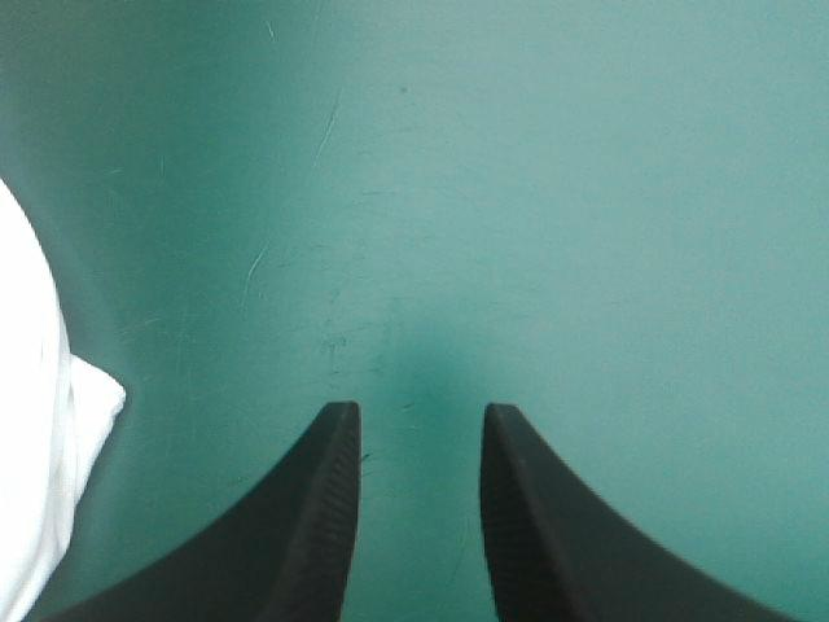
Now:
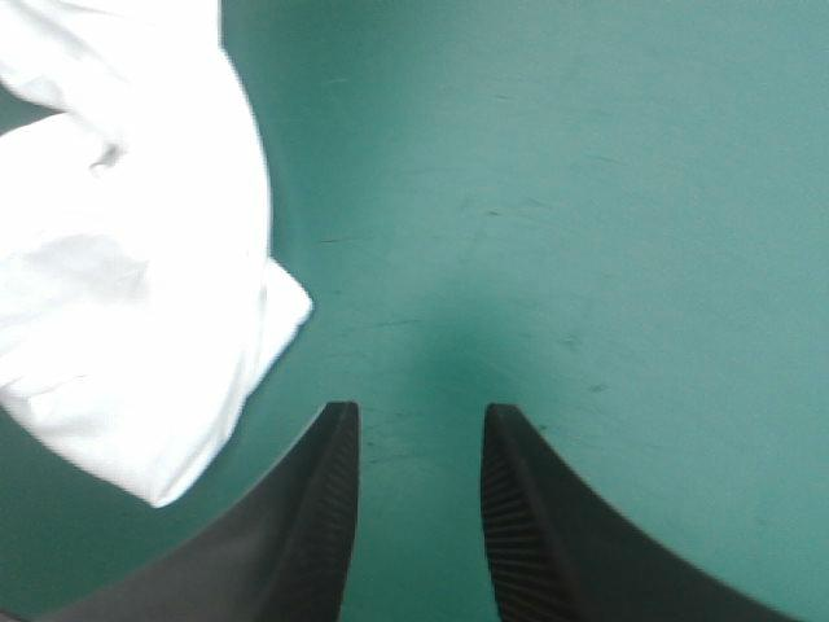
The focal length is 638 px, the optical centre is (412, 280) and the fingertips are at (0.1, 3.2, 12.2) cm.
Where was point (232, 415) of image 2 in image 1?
[64, 523]
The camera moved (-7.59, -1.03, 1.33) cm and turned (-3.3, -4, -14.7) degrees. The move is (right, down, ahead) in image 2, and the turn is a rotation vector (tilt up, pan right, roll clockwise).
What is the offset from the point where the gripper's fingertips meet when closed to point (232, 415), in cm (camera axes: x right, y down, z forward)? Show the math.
Match in image 1: (64, 523)
Lens distortion: small
Without the rotation = (64, 523) rotated by (3.3, 4, 14.7) degrees = (82, 389)
Shift in x = 82 − 232 = -150 px
Pixels from centre = 82 − 412 = -330 px
Depth = (focal length × move right − pixels from centre × move ahead) / shift = (638 × (-7.59) − (-330) × 1.33) / (-150) = (-4842.42 − (-438.9)) / (-150) = -4403.52 / (-150) = 29.4 cm
Right of the camera = (x − centre x) × depth / focal length = (232 − 412) × 29.4 / 638 = -8.3 cm
Down from the camera = (y − centre y) × depth / focal length = (415 − 280) × 29.4 / 638 = 6.2 cm
From the fingertips = (right, down, depth) − fingertips = (-8.3, 6.2, 29.4) − (0.1, 3.2, 12.2) = (-8.4, 3.0, 17.2) cm
Between the fingers? no
